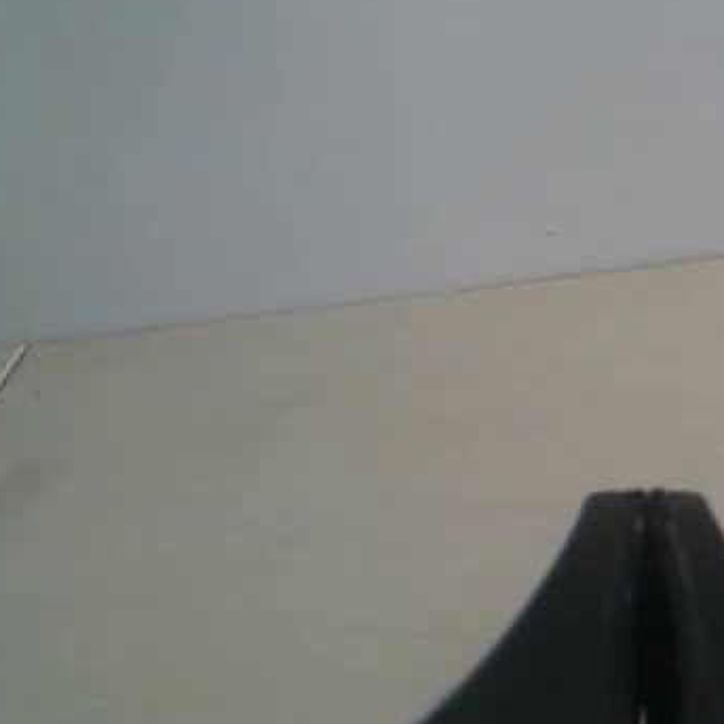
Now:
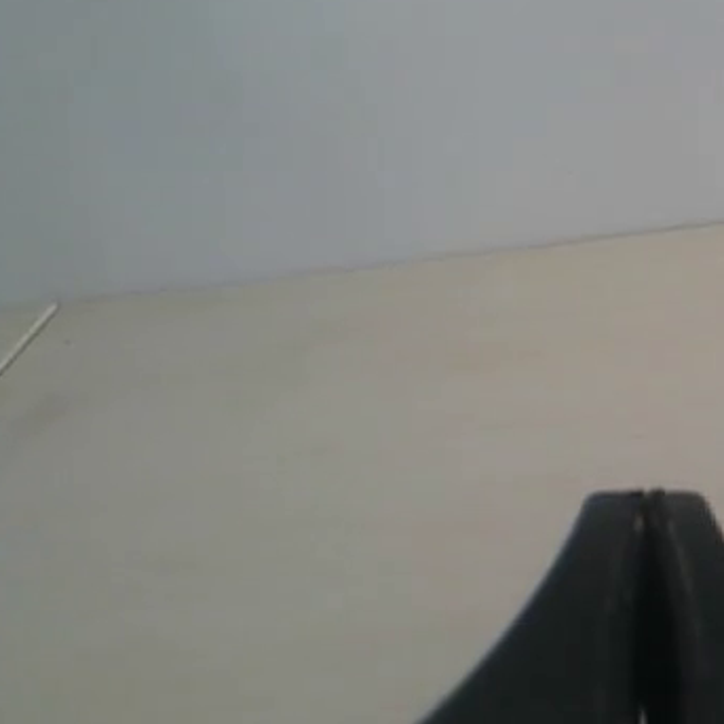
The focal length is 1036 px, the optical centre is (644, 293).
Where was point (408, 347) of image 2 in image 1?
[387, 405]
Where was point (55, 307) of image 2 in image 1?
[17, 346]
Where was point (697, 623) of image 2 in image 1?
on the gripper
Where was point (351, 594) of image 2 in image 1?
[338, 712]
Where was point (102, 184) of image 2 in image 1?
[60, 228]
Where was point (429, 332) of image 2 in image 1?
[408, 387]
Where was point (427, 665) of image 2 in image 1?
out of view
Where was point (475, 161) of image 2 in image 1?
[452, 201]
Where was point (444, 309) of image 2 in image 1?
[423, 358]
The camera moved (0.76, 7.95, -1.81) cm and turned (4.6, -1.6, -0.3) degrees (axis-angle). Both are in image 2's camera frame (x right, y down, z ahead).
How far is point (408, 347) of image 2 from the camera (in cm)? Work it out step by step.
Match in image 1: (387, 405)
Lens distortion: small
With the camera's turn undone = (387, 405) rotated by (-4.6, 1.6, 0.3) degrees = (414, 488)
Parallax in y = 488 - 347 = 141 px
Pixels from centre = 488 - 293 = 195 px
Depth = (focal length * move down - pixels from centre * move ahead) / parallax = (1036 * 7.95 - 195 * (-1.81)) / 141 = (8236.2 - (-352.95)) / 141 = 8589.15 / 141 = 60.9 cm
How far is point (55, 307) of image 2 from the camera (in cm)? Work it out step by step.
Match in image 1: (17, 346)
Lens distortion: too large to triangulate
Estimated depth ≈ 71.6 cm
